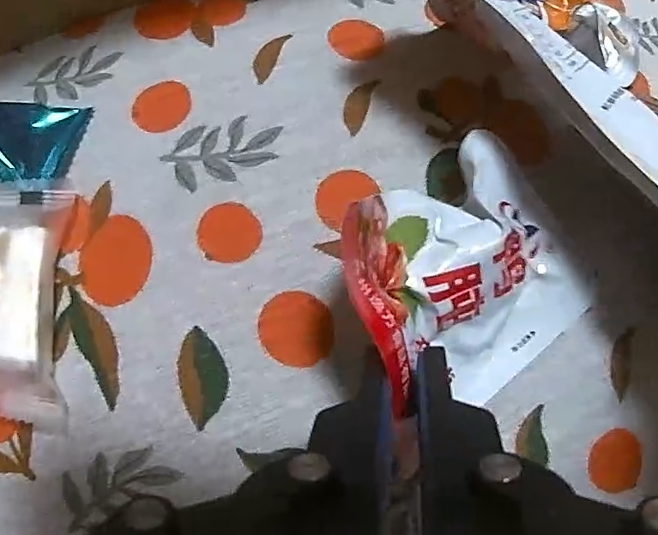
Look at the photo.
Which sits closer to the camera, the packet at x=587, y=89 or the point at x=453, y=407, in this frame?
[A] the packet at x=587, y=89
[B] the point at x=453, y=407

B

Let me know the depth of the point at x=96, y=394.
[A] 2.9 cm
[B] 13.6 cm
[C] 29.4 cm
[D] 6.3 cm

B

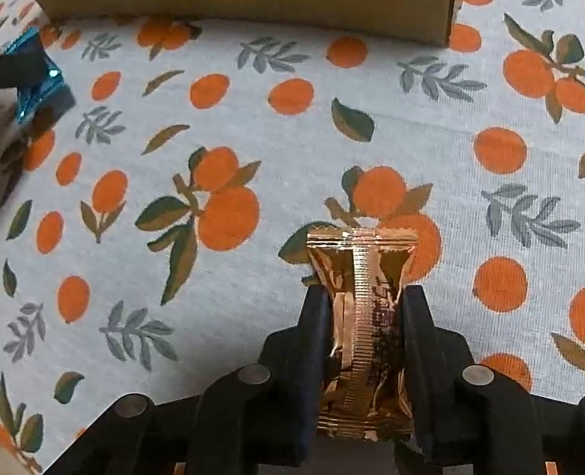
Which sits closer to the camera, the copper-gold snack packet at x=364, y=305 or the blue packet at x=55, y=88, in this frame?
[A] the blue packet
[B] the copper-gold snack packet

B

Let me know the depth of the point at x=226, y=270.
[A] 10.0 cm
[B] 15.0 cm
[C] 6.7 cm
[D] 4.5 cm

B

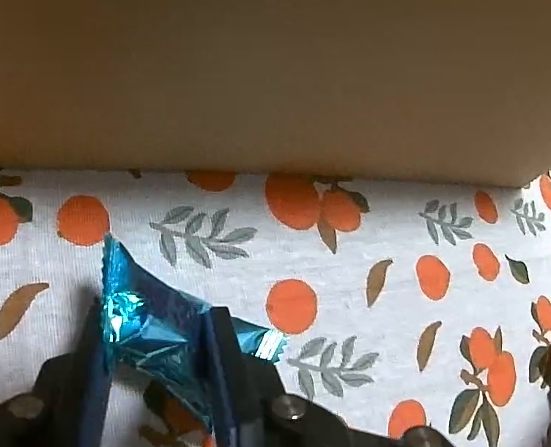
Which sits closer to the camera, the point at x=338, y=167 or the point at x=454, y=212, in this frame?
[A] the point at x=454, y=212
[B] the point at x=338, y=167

B

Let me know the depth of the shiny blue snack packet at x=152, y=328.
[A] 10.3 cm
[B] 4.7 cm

A

